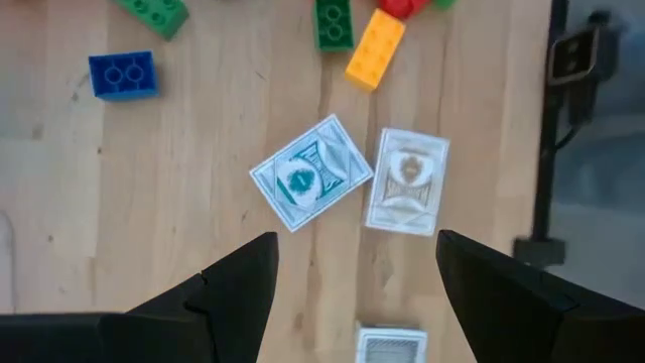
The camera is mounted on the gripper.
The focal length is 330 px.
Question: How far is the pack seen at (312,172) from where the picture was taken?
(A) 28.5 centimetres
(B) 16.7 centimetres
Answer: A

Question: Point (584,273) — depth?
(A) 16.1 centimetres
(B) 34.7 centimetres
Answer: B

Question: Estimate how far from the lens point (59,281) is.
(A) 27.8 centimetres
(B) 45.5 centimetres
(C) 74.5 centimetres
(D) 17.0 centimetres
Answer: A

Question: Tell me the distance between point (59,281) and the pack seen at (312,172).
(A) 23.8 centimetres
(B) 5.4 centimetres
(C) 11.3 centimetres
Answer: A

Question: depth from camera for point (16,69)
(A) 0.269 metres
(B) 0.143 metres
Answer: A

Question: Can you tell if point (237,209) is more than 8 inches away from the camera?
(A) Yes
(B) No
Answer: A

